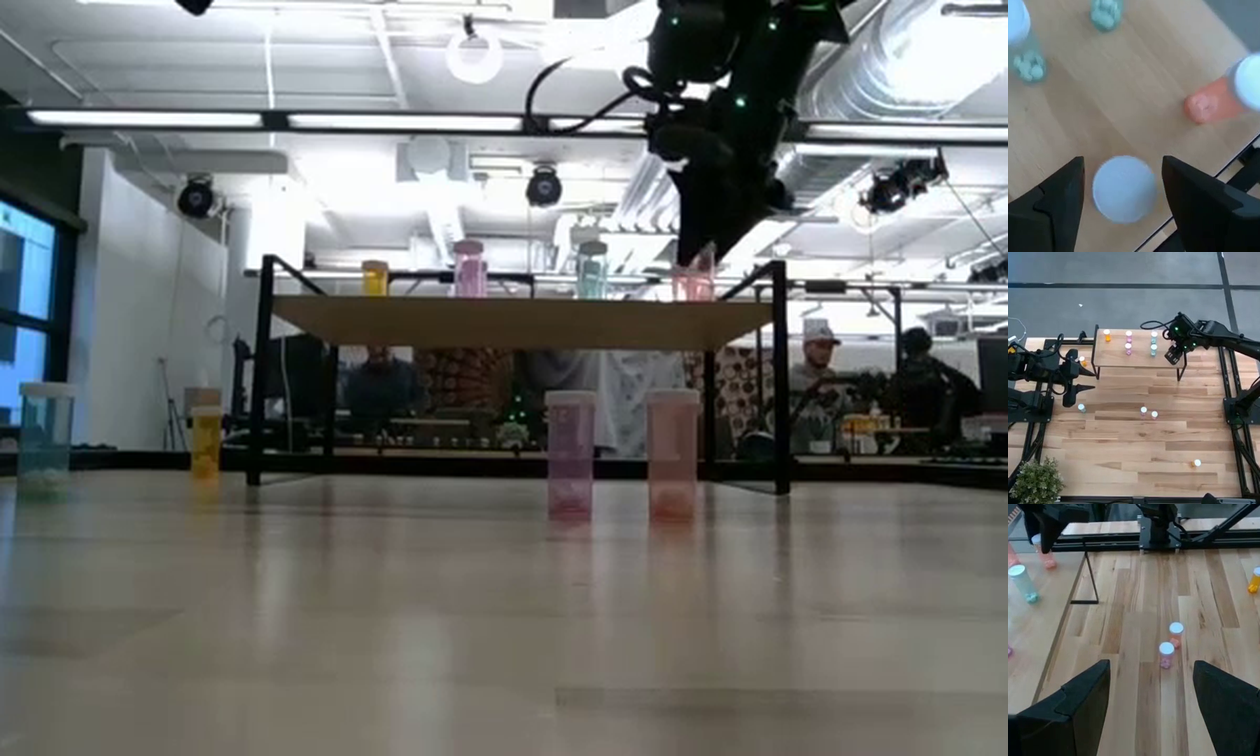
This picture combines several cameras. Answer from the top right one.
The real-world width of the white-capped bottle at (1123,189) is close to 25 mm.
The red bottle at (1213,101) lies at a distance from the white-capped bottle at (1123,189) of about 82 mm.
